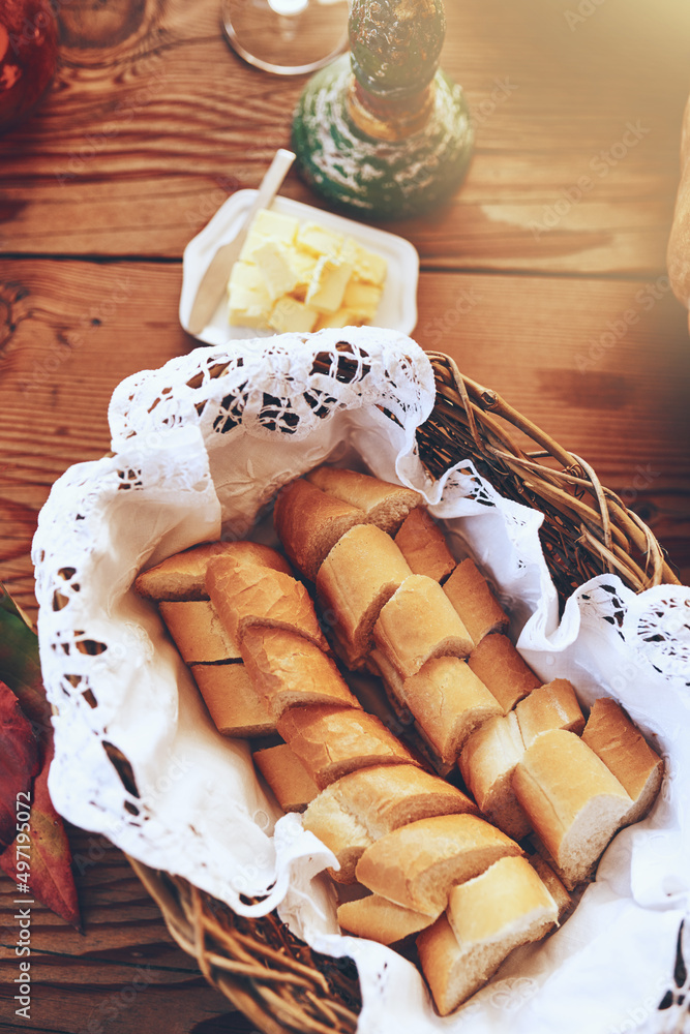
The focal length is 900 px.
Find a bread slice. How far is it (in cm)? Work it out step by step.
Location: (377, 810)
Endpoints: (310, 830), (449, 785)
Size in pixels = √((449 - 310)² + (830 - 785)²) = 146 px
Actual size ≈ 7.4 cm
Distance from the camera = focal length · actual size / size in pixels = 900 · 7.4 / 146 = 45.6 cm
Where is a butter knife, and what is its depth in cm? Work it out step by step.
Location: (235, 247)
Endpoints: (189, 332), (287, 152)
Size in pixels = √((287 - 189)² + (332 - 152)²) = 205 px
Actual size ≈ 13.7 cm
Distance from the camera = focal length · actual size / size in pixels = 900 · 13.7 / 205 = 60.1 cm
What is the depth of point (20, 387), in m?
0.610
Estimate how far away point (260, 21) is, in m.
0.639
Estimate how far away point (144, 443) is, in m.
0.446
